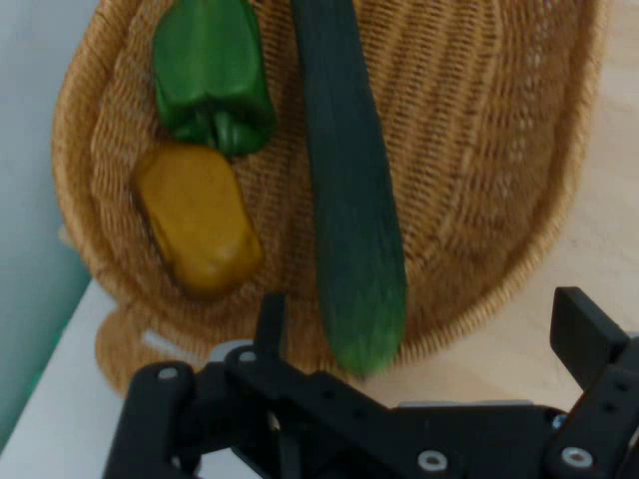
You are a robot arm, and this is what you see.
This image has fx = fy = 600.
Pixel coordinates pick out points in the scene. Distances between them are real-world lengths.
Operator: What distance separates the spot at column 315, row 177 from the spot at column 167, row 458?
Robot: 20.0 centimetres
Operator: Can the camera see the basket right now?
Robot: yes
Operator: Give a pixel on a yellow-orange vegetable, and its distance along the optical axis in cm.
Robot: column 198, row 221, 30.6 centimetres
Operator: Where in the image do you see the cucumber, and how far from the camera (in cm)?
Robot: column 349, row 190, 27.4 centimetres
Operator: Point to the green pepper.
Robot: column 212, row 75
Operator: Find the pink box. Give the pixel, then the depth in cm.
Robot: There isn't a pink box in this view.
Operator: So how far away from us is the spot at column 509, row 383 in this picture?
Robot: 32.1 centimetres
